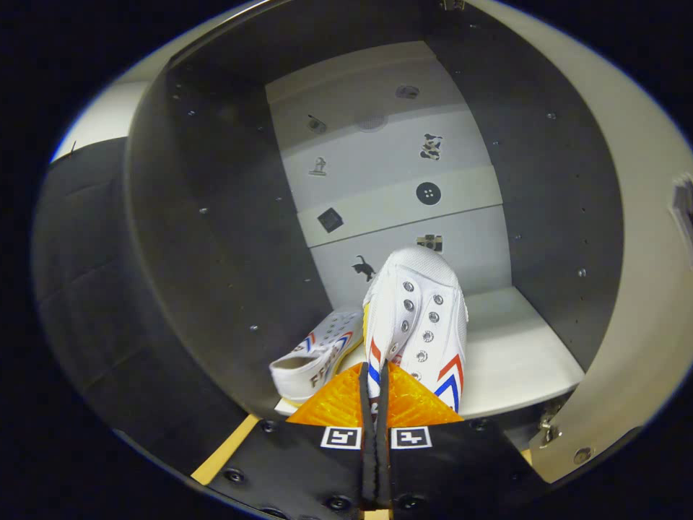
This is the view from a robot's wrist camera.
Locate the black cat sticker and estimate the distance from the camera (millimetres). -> 364,269, 437mm
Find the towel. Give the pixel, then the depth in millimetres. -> The camera can't see the towel from here.
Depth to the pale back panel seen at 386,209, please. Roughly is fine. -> 388mm
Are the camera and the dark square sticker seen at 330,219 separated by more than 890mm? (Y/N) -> N
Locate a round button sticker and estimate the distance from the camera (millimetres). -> 428,193, 358mm
